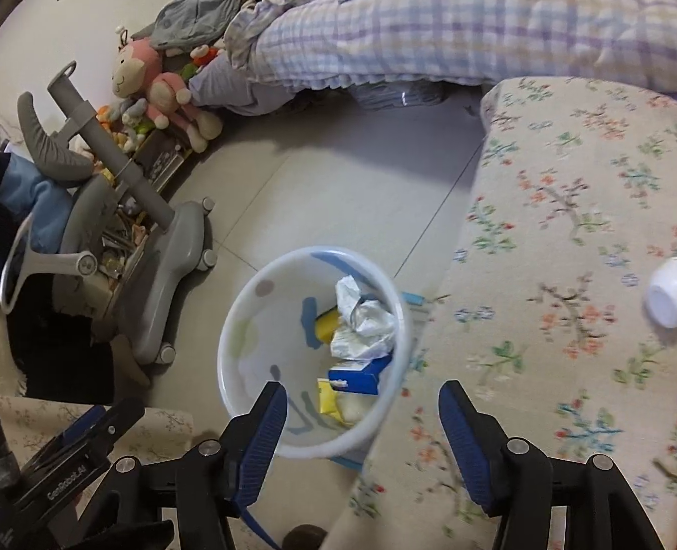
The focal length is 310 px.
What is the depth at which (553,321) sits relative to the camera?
0.489 feet

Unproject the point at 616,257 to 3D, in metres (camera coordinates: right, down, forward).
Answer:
(0.179, -0.018, 0.140)

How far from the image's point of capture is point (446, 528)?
0.404 feet

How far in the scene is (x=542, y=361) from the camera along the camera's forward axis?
0.469ft

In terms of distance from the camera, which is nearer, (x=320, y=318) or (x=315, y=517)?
(x=320, y=318)

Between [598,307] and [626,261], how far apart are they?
0.04 meters

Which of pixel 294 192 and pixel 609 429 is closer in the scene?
pixel 609 429

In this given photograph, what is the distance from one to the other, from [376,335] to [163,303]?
2.602ft

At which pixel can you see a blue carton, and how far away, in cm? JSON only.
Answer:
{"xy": [357, 380], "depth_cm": 28.6}

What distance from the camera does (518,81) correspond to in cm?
25.6

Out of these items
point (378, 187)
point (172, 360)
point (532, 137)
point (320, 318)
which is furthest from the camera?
point (172, 360)

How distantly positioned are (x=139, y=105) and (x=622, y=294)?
1609mm

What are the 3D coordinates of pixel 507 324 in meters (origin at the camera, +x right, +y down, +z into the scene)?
(0.103, 0.028, 0.165)

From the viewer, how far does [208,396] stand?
2.251 feet

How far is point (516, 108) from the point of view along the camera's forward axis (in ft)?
0.79

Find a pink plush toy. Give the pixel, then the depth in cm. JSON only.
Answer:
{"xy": [155, 88], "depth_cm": 100.8}

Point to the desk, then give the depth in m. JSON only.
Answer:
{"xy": [586, 198], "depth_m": 0.166}

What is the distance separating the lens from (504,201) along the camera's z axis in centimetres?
20.4

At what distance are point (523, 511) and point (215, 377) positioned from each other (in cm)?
77.3

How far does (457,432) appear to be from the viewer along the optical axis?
0.08 meters
